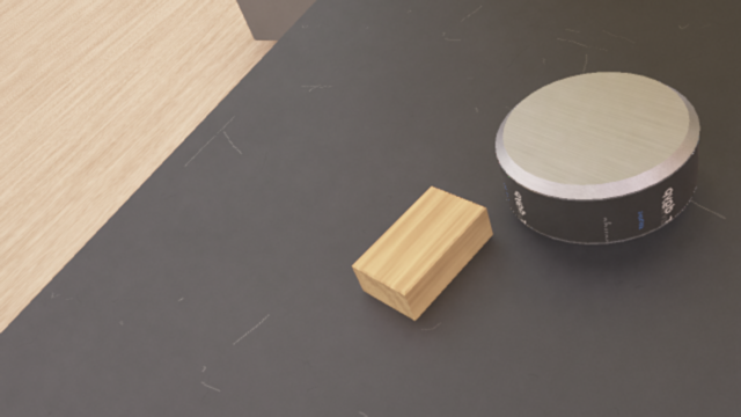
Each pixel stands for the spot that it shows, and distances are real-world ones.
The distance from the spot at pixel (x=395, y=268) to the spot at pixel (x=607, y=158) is 9.9 cm.
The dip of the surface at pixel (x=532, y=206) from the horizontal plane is 90 deg.
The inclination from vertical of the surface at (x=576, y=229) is 0 deg.
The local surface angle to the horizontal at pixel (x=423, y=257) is 0 deg.
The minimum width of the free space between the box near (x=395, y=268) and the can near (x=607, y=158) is 1.3 cm.
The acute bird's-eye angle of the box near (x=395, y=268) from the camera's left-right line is 46 deg.
